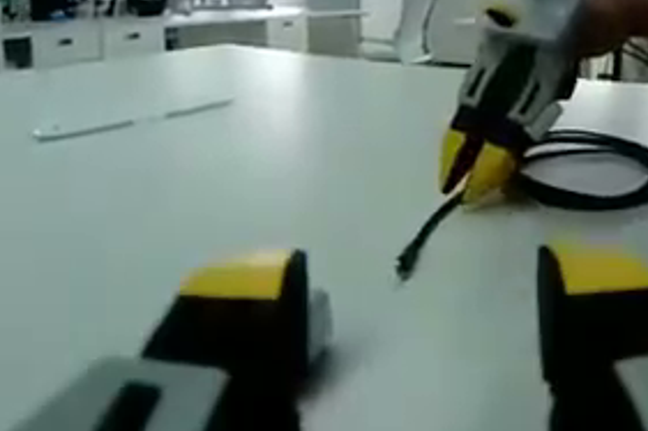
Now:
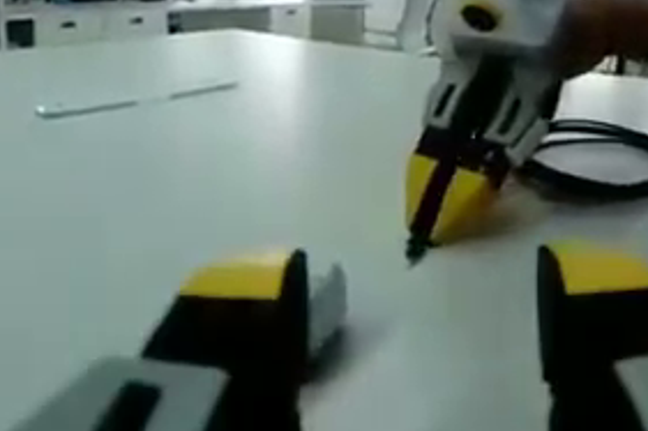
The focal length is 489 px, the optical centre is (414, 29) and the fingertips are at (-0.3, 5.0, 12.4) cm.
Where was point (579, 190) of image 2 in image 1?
[569, 201]
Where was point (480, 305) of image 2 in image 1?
[478, 309]
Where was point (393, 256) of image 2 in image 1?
[385, 270]
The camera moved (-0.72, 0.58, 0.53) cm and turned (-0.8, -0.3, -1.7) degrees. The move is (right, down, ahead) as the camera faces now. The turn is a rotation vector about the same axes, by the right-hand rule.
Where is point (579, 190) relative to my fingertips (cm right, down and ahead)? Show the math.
In image 1: (569, 201)
Lens distortion: too large to triangulate
Depth ≈ 32.8 cm
Right of the camera ≈ 12.1 cm
Down from the camera ≈ 11.7 cm
Offset = (right, down, depth) − fingertips = (12.1, 11.7, 32.8) − (-0.3, 5.0, 12.4) = (12.4, 6.7, 20.4) cm
Between the fingers? no
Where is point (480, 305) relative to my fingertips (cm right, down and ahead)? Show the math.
In image 1: (478, 309)
Lens distortion: too large to triangulate
Depth ≈ 20.6 cm
Right of the camera ≈ 3.2 cm
Down from the camera ≈ 13.2 cm
Offset = (right, down, depth) − fingertips = (3.2, 13.2, 20.6) − (-0.3, 5.0, 12.4) = (3.5, 8.2, 8.2) cm
Between the fingers? no
